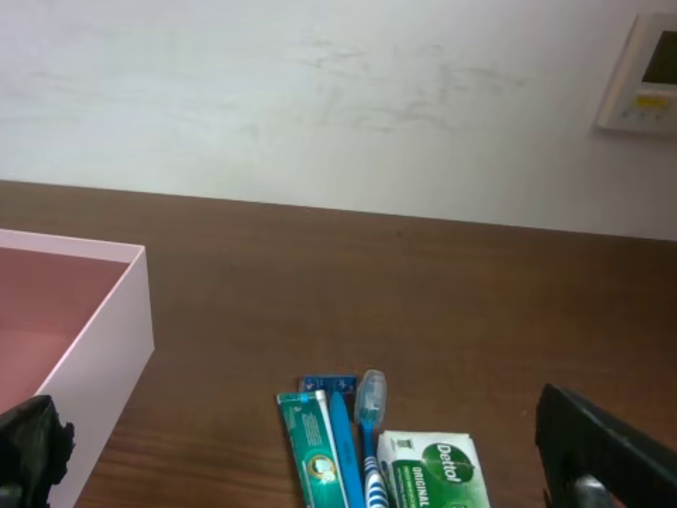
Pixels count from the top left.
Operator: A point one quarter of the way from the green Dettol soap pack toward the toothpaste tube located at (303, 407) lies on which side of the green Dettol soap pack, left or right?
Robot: Left.
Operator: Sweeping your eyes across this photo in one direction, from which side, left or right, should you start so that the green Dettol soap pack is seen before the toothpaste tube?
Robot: Right.
